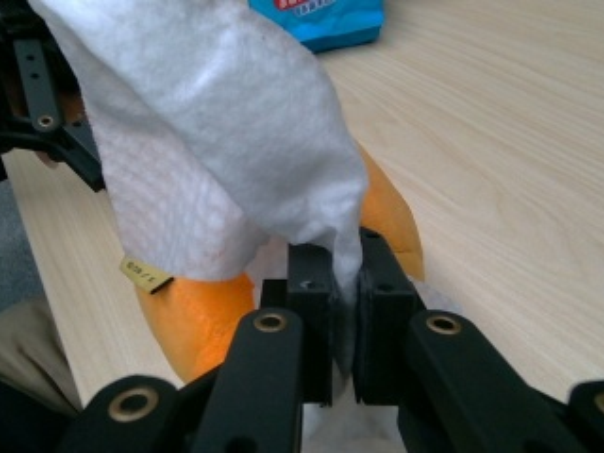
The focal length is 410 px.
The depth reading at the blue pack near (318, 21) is 13.6 inches.
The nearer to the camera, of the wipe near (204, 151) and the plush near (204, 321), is the wipe.
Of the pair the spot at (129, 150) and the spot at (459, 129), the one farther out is the spot at (459, 129).
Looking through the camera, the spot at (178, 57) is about 2.8 inches away.
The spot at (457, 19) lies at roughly 14.4 inches from the camera.
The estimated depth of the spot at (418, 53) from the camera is 13.6 inches.
